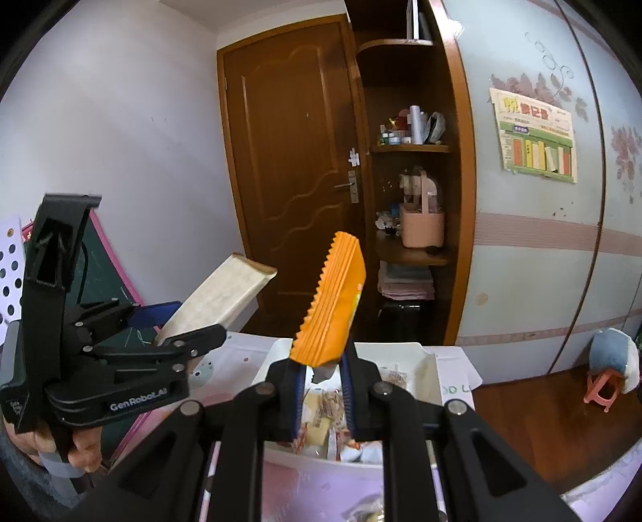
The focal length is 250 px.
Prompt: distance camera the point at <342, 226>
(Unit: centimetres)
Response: 148.8 centimetres.

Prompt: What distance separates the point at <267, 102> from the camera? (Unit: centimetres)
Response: 121.5 centimetres.

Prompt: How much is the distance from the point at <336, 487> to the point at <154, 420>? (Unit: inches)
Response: 16.2 inches.

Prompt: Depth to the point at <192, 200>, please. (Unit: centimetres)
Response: 115.7 centimetres.

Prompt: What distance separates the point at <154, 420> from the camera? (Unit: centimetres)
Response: 38.2 centimetres.

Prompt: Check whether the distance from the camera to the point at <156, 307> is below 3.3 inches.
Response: No.

